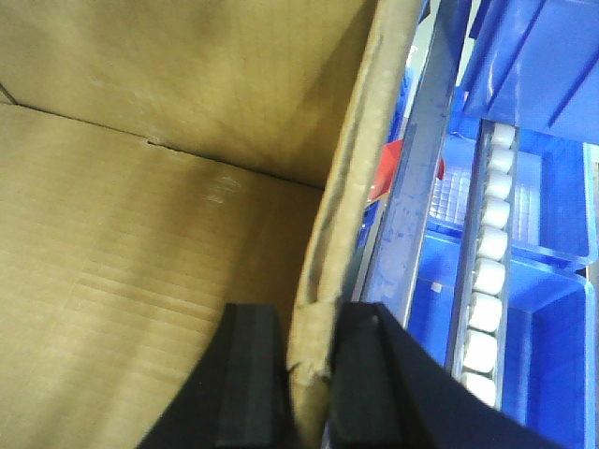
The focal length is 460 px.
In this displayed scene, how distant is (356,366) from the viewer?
0.297 ft

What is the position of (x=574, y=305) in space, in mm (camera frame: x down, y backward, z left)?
(177, -861, -511)

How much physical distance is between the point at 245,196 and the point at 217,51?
0.385 ft

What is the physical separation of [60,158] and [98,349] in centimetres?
14.5

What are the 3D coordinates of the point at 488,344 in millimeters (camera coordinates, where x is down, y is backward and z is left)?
(112, -385, -157)

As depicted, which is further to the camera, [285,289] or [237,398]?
[285,289]

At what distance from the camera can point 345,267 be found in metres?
0.114

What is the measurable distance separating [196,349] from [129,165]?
146 millimetres

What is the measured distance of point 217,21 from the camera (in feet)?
0.740

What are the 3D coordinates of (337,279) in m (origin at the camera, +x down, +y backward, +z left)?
(0.017, -0.111, -0.010)

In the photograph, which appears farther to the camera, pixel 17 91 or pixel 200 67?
pixel 17 91

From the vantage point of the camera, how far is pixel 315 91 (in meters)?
0.242

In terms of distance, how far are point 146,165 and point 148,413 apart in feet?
0.560

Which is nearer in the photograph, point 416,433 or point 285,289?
point 416,433

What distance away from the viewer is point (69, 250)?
0.997ft

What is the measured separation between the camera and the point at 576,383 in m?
0.783

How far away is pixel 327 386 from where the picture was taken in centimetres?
9.6

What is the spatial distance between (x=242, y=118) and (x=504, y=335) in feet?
0.933

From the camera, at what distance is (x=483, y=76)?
0.476m

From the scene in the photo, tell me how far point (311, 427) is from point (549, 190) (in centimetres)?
108.2

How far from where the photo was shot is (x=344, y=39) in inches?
8.30

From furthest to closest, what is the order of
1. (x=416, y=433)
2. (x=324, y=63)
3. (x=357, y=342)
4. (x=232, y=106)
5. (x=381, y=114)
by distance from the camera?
(x=232, y=106), (x=324, y=63), (x=381, y=114), (x=357, y=342), (x=416, y=433)

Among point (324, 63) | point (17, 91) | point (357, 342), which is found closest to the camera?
point (357, 342)
